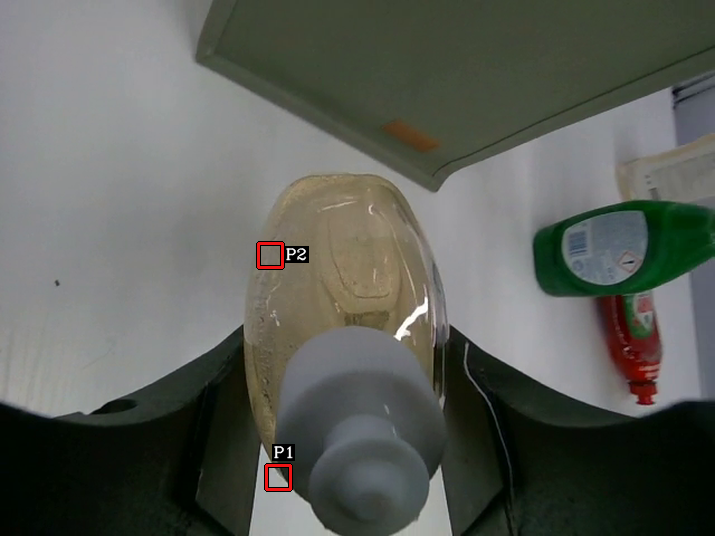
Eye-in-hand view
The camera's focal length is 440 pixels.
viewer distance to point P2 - 12.6 cm.
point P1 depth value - 32.0 cm.
